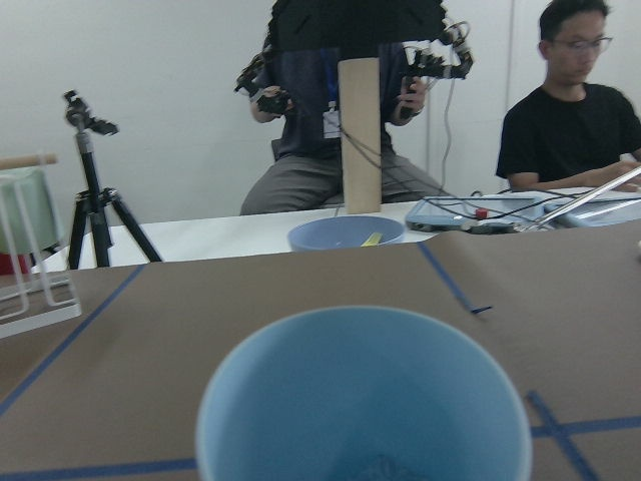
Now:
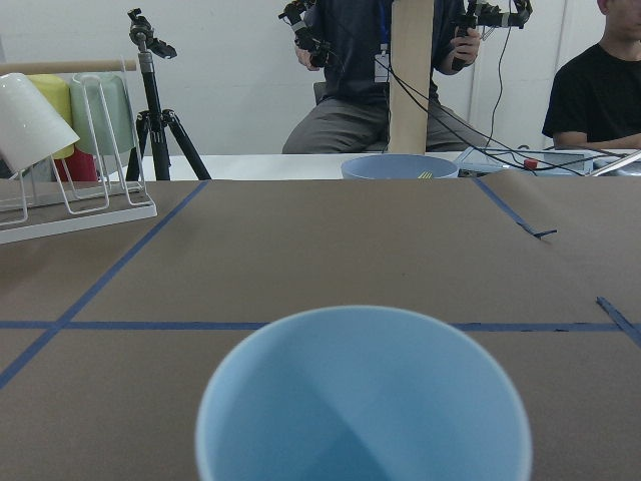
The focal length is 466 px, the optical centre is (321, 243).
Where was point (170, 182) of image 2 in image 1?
[102, 270]
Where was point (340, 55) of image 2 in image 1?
[292, 114]
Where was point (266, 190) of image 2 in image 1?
[204, 273]
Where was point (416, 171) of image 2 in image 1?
[364, 235]
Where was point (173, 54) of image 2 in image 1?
[115, 130]
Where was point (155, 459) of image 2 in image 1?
out of view
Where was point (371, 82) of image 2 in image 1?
[323, 138]
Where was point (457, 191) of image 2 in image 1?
[400, 261]
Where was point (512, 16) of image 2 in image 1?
[454, 69]
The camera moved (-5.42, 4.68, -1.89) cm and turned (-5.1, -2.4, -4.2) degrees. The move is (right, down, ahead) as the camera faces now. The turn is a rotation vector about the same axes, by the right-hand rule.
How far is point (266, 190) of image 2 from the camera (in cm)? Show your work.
In image 1: (204, 273)
Lens distortion: small
Corrected for the turn = (204, 273) rotated by (5.1, 2.4, 4.2) degrees = (224, 224)
Disparity in x = 224 - 266 = -42 px
Pixels from centre = 224 - 321 = -97 px
Depth = (focal length * move right - pixels from centre * move ahead) / disparity = (466 * (-5.42) - (-97) * (-1.89)) / (-42) = (-2525.72 - 183.33) / (-42) = -2709.05 / (-42) = 64.5 cm
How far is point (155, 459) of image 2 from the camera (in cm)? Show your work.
In image 1: out of view, so can't triangulate
Depth by eye: about 22.4 cm
